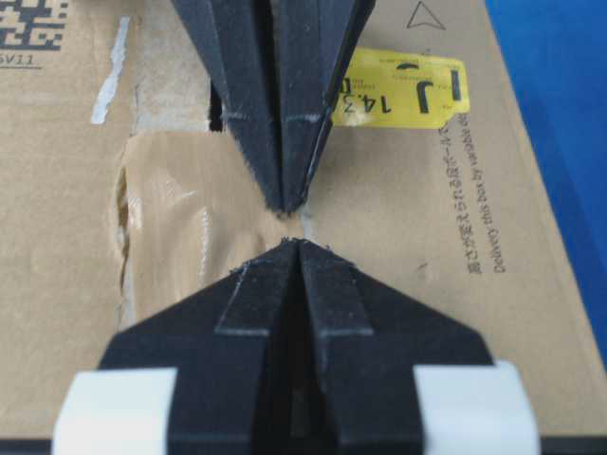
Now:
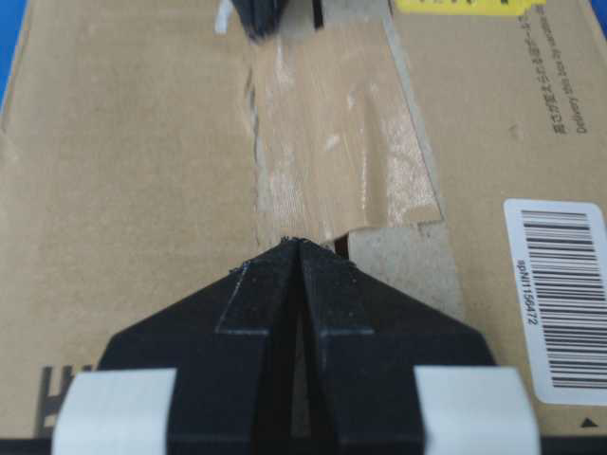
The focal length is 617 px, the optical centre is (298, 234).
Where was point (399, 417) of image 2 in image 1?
on the gripper
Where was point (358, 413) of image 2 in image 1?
on the gripper
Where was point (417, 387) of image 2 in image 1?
on the gripper
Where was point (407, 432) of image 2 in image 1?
on the gripper
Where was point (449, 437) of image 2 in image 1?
on the gripper
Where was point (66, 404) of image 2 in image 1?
on the gripper
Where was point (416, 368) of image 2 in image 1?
on the gripper
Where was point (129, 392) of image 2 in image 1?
on the gripper
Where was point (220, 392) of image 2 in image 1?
on the gripper
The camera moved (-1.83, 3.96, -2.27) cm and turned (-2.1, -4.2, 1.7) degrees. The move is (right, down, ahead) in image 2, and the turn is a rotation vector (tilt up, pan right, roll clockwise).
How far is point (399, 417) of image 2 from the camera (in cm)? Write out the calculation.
Match in image 1: it moves with the camera, so can't triangulate
Estimated depth ≈ 7.9 cm
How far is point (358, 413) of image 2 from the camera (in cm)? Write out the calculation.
Match in image 1: it moves with the camera, so can't triangulate
Estimated depth ≈ 7.6 cm
